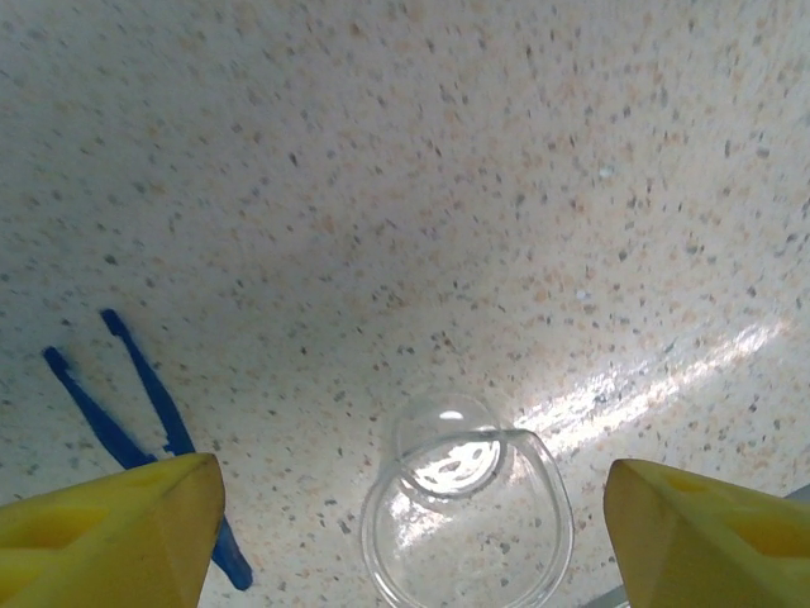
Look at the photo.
Prompt: Would a 4 cm advance of the TCP along its approach vector fall short of the blue tweezers?
A. Yes
B. No
Response: A. Yes

Prompt: Does the blue tweezers appear on the left or right relative to the tool tip?
A. left
B. right
Response: A. left

